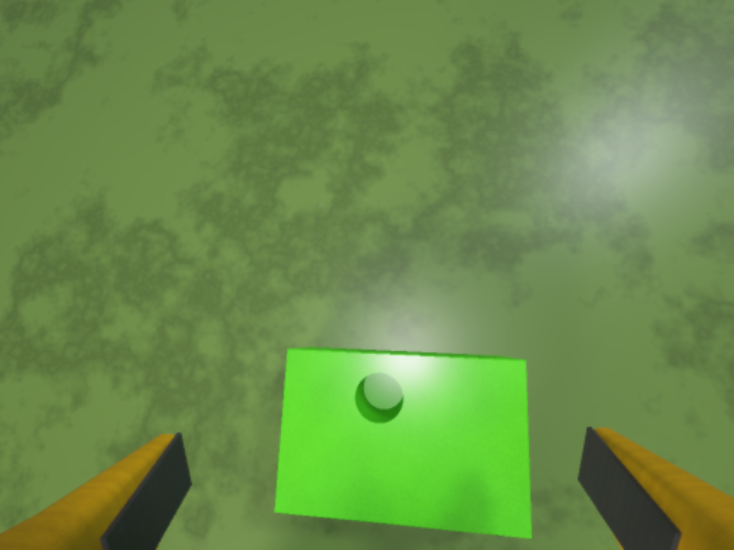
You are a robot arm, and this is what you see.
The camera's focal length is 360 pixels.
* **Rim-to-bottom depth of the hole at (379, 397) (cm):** 2.8
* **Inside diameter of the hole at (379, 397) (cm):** 1.9
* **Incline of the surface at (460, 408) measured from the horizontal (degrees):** 0
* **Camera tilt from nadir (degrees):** 12
